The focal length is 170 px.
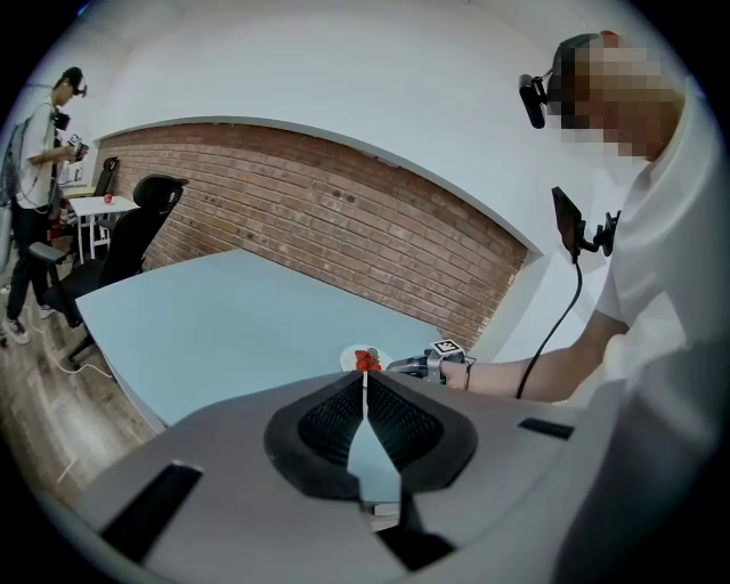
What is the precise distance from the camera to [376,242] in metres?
0.812

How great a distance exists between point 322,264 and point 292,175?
463mm

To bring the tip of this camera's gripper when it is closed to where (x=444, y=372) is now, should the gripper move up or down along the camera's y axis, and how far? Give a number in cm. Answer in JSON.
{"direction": "down", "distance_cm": 12.6}

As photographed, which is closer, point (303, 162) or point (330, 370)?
point (330, 370)

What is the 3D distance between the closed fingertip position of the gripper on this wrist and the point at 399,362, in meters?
0.337

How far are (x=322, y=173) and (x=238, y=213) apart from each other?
19.12 inches

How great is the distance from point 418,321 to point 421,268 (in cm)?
28.7

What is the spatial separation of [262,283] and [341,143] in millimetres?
682

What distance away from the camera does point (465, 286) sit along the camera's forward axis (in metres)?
0.879

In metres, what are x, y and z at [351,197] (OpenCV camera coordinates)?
(-0.064, -0.430, 0.744)

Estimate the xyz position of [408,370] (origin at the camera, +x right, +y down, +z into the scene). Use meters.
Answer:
(0.105, 0.194, 0.390)

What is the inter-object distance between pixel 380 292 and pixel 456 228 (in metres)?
0.511

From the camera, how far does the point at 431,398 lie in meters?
0.070

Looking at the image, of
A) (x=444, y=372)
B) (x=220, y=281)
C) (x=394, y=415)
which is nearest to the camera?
(x=394, y=415)

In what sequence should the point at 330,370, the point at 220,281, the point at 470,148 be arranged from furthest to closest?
1. the point at 470,148
2. the point at 220,281
3. the point at 330,370

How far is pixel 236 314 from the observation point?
1.333 ft

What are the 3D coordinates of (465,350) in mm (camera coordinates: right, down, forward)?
(667, 404, 1020)

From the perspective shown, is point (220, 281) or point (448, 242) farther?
point (448, 242)

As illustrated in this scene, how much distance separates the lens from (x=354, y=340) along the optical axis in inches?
21.22

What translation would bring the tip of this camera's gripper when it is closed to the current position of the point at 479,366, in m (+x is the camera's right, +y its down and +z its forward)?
(0.248, 0.119, 0.219)

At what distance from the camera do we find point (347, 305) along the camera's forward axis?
2.455ft

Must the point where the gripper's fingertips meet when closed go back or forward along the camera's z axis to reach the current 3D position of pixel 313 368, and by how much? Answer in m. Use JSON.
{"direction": "forward", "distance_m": 0.259}

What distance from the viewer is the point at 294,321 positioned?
50.0cm

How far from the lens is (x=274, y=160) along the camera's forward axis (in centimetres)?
66.7

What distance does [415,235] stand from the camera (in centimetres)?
79.8

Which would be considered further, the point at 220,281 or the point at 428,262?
the point at 428,262

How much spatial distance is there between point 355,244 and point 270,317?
515 mm
